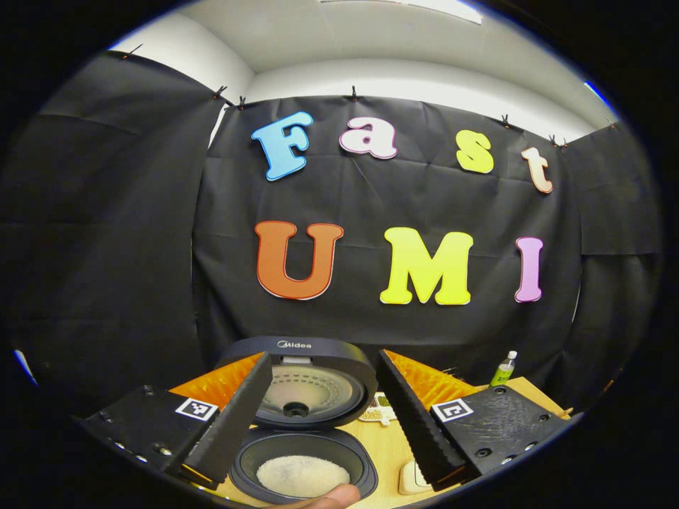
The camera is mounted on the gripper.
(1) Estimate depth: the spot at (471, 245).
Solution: ~67.1 centimeters
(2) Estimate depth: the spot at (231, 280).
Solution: ~70.4 centimeters
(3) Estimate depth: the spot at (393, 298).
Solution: ~67.1 centimeters
